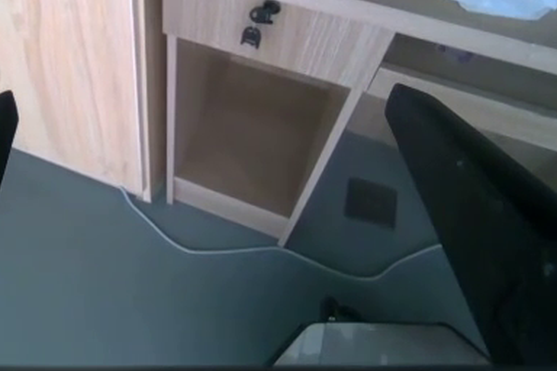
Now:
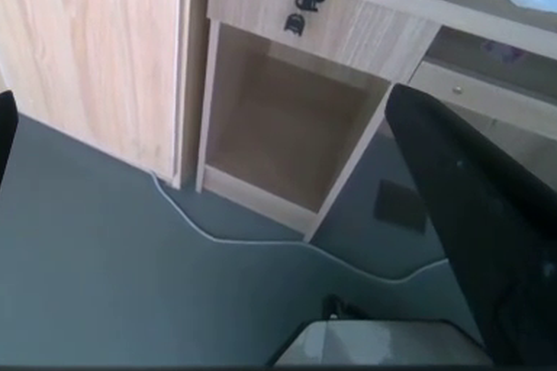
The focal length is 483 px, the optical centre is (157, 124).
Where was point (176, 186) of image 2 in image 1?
[147, 200]
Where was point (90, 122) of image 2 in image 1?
[54, 142]
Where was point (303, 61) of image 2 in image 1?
[266, 65]
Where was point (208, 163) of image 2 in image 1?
[177, 175]
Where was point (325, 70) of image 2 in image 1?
[288, 72]
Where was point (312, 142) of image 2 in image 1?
[280, 146]
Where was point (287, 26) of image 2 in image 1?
[244, 39]
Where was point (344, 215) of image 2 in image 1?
[316, 216]
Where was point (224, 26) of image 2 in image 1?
[180, 41]
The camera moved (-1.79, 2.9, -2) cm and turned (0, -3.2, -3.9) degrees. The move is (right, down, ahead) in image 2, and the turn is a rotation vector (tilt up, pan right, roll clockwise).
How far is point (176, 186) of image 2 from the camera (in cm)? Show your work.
Match in image 1: (147, 200)
Lens distortion: small
Corrected for the turn = (147, 200) rotated by (0, 3.2, 3.9) degrees = (169, 200)
Disparity in y = 200 - 186 = 14 px
Pixels from centre = 200 - 124 = 76 px
Depth = (focal length * move down - pixels from centre * move ahead) / disparity = (483 * 2.9 - 76 * (-2)) / 14 = (1400.7 - (-152)) / 14 = 1552.7 / 14 = 110.9 cm
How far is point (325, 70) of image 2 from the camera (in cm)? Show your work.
Match in image 1: (288, 72)
Lens distortion: small
Corrected for the turn = (288, 72) rotated by (0, 3.2, 3.9) degrees = (321, 81)
Disparity in y = 81 - 70 = 11 px
Pixels from centre = 81 - 124 = -43 px
Depth = (focal length * move down - pixels from centre * move ahead) / disparity = (483 * 2.9 - (-43) * (-2)) / 11 = (1400.7 - 86) / 11 = 1314.7 / 11 = 119.5 cm
